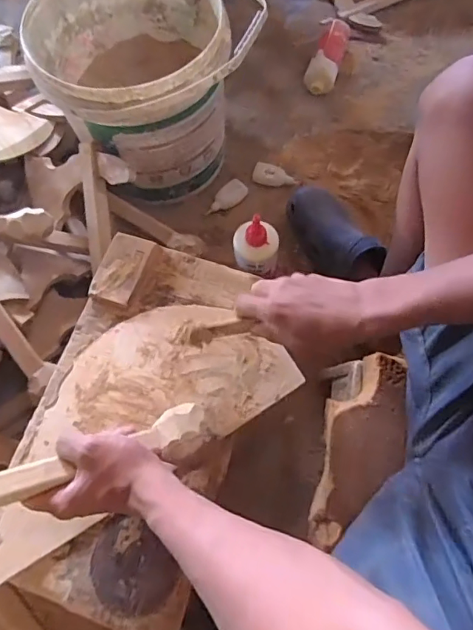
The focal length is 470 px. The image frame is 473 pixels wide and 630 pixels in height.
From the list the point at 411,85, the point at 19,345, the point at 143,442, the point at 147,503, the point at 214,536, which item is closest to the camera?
the point at 214,536

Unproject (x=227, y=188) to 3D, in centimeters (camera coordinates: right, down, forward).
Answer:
(-1.5, -25.5, 87.4)

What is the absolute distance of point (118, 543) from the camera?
56.4 centimetres

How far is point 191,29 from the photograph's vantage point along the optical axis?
2.454 feet

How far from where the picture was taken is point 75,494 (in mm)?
486

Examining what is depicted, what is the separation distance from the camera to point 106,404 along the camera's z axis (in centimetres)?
59.6

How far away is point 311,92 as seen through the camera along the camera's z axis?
37.05 inches

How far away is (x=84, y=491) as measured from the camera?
48.4 cm

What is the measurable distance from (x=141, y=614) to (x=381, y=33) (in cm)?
114.0

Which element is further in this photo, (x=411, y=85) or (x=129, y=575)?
(x=411, y=85)

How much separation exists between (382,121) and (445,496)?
738 mm

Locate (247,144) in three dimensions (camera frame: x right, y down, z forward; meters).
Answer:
(0.024, -0.372, 0.943)

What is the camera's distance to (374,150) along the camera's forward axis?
36.87 inches

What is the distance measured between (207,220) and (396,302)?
0.511 m

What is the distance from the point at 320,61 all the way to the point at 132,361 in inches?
28.60

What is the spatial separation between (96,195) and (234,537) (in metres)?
0.515

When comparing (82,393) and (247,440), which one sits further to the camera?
(247,440)

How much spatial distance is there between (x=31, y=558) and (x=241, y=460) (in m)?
0.310

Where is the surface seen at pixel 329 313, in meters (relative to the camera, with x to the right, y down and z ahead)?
(0.090, -0.010, 0.462)

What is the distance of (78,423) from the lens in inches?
23.13

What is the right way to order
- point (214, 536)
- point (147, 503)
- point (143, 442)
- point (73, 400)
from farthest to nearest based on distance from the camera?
point (73, 400), point (143, 442), point (147, 503), point (214, 536)

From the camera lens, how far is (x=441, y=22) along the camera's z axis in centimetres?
99.1
